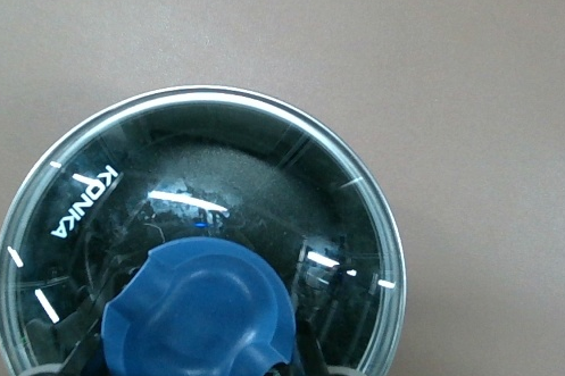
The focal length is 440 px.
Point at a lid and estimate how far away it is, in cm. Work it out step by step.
Location: (230, 165)
Edges: (3, 227), (398, 239)
Span in the image = sqrt((398 - 3)^2 + (239 - 227)^2) = 395 px
Physical span ≈ 16.4 cm
Depth = focal length * physical span / span in the image = 440 * 16.4 / 395 = 18.3 cm
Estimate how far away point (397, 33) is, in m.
0.27
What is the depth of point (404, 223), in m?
0.28
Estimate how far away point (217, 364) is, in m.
0.14
